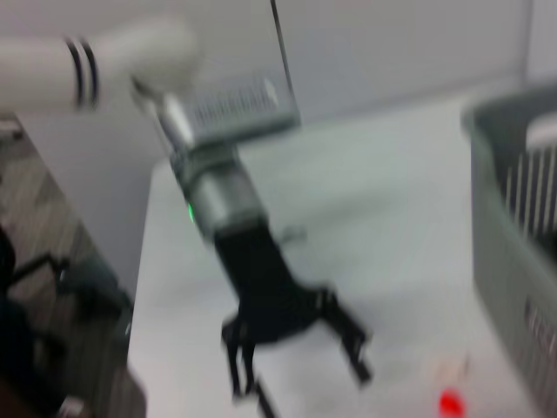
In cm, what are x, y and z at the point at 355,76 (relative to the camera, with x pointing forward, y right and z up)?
(78.3, 10.6, 20.1)

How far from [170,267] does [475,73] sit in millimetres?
540

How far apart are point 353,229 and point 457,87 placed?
1.149 ft

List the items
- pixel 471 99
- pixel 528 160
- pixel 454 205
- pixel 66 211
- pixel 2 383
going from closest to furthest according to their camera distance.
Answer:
1. pixel 528 160
2. pixel 454 205
3. pixel 471 99
4. pixel 2 383
5. pixel 66 211

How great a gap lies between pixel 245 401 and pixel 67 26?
520 mm

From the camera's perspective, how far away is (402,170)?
68.4cm

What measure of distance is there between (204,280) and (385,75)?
0.42 m

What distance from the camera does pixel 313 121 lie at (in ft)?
2.70

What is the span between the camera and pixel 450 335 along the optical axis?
0.47 m

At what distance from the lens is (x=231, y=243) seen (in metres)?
0.37

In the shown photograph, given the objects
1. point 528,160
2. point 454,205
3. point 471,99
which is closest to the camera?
point 528,160

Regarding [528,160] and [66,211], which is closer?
[528,160]

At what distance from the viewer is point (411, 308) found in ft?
1.66

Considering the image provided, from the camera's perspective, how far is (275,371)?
0.48 m

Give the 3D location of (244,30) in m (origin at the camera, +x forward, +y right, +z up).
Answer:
(0.717, -0.053, 0.245)

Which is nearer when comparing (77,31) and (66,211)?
(77,31)

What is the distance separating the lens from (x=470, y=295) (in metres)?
0.50

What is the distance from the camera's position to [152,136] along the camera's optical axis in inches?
31.56

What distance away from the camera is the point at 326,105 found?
80.7 cm

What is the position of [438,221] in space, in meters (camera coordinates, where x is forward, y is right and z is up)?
(0.593, 0.173, -0.011)

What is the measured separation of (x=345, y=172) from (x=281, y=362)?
0.987ft

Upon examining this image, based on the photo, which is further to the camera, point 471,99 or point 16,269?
point 16,269

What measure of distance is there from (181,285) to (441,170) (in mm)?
350
